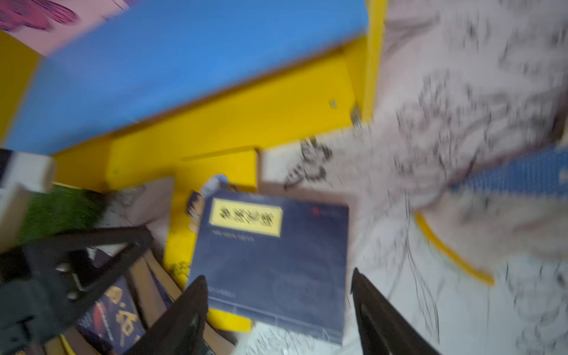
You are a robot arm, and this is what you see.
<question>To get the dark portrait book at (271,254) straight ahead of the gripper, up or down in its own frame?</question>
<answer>down</answer>
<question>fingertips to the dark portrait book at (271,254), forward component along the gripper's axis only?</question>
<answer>approximately 10.6 cm</answer>
